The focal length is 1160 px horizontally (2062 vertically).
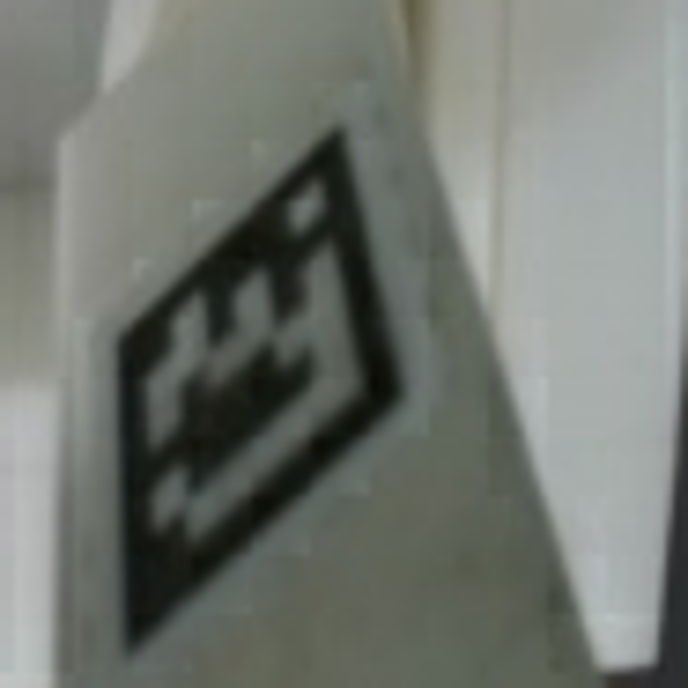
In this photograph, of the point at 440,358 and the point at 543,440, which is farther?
the point at 543,440

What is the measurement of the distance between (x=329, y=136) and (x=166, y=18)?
35 mm

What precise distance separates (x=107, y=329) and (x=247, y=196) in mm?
13

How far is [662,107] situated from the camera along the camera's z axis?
12.9 cm

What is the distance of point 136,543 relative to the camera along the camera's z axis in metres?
0.08

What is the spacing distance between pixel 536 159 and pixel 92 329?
5.6 centimetres

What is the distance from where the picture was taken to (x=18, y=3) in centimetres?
14.9

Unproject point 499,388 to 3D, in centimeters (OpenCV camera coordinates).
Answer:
(1.0, 0.2, 7.4)

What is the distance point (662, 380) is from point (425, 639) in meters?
0.08

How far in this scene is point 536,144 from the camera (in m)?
0.13

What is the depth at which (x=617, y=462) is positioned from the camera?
0.14 m

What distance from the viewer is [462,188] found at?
133mm

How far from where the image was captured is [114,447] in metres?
0.09

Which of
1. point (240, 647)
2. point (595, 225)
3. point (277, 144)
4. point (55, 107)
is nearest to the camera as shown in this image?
point (240, 647)

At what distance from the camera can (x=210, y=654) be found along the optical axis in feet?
0.24

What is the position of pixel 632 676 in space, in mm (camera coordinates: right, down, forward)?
(46, 30, 196)

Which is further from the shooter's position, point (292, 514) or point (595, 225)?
point (595, 225)

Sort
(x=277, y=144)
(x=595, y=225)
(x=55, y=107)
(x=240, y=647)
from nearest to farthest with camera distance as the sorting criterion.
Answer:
1. (x=240, y=647)
2. (x=277, y=144)
3. (x=595, y=225)
4. (x=55, y=107)

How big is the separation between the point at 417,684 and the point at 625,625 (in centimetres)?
9.0

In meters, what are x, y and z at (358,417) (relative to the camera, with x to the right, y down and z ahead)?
(0.001, 0.003, 0.078)

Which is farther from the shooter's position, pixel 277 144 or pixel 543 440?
pixel 543 440

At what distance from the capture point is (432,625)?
68 millimetres
